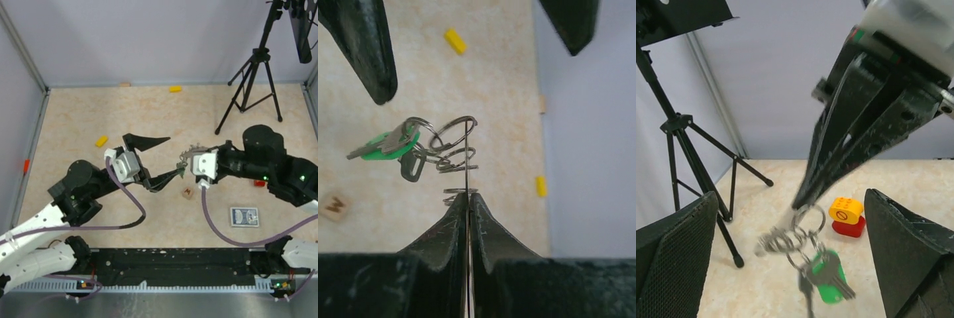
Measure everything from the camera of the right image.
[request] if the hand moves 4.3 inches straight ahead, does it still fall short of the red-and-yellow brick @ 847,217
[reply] Yes
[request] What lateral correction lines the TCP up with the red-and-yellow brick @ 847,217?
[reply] Around 10.6 centimetres to the right.
